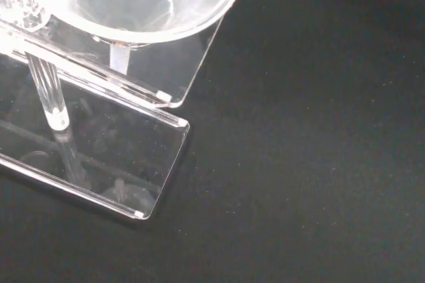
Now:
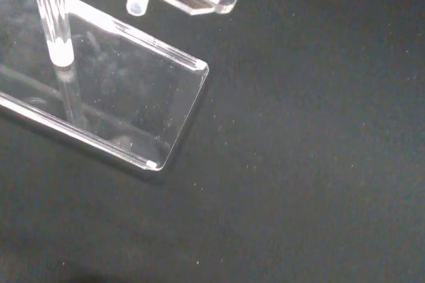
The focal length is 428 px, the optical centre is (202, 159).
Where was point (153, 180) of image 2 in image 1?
[142, 228]
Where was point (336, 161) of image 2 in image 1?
[309, 203]
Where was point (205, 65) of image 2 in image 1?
[186, 123]
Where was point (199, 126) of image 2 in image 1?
[183, 177]
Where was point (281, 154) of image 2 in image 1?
[258, 199]
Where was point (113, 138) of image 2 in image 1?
[105, 191]
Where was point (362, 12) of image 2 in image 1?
[328, 67]
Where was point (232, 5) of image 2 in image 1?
[181, 100]
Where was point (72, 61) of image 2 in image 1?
[68, 125]
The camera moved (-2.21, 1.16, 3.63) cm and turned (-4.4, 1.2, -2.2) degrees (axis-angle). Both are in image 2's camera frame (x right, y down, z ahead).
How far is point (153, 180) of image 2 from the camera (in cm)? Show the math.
Same point in image 1: (142, 228)
Lens distortion: small
Corrected for the turn = (142, 228) rotated by (4.4, -1.2, 2.2) degrees = (131, 192)
Parallax in x = 131 − 153 = -22 px
Pixels from centre = 131 − 202 = -71 px
Depth = (focal length × move right − pixels from centre × move ahead) ÷ parallax = (428 × (-2.21) − (-71) × 3.63) ÷ (-22) = (-945.88 − (-257.73)) ÷ (-22) = -688.15 ÷ (-22) = 31.3 cm
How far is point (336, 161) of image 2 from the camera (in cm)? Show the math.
Same point in image 1: (309, 203)
Lens distortion: small
Corrected for the turn = (309, 203) rotated by (4.4, -1.2, 2.2) degrees = (298, 174)
Parallax in x = 298 − 336 = -38 px
Pixels from centre = 298 − 202 = 96 px
Depth = (focal length × move right − pixels from centre × move ahead) ÷ parallax = (428 × (-2.21) − 96 × 3.63) ÷ (-38) = (-945.88 − 348.48) ÷ (-38) = -1294.36 ÷ (-38) = 34.1 cm
